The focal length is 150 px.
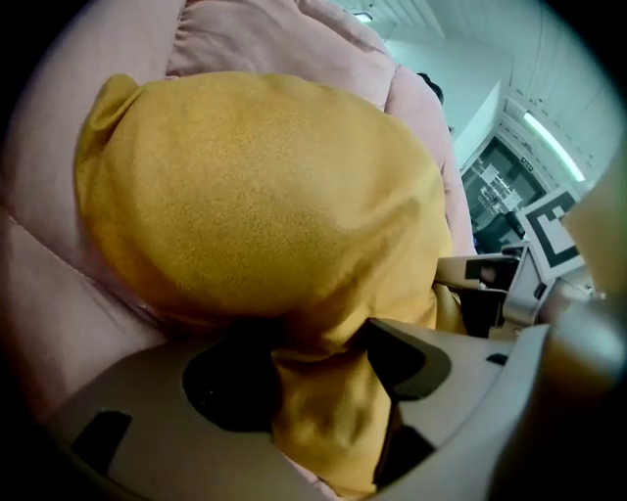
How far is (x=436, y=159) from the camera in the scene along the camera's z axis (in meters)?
0.216
